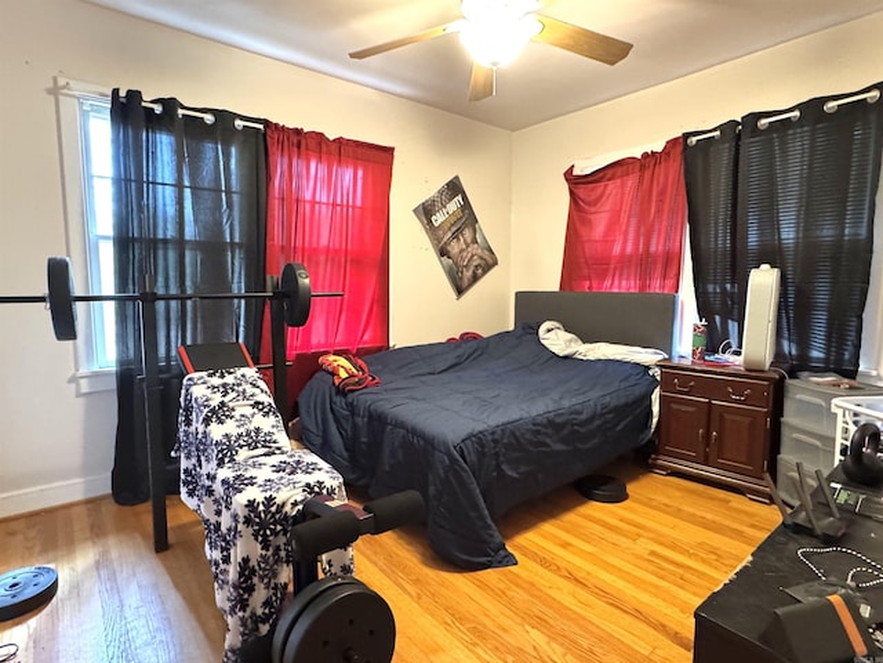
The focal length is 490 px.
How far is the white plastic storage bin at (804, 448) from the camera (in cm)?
258.4
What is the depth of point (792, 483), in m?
2.65
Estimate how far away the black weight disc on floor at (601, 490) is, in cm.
280.7
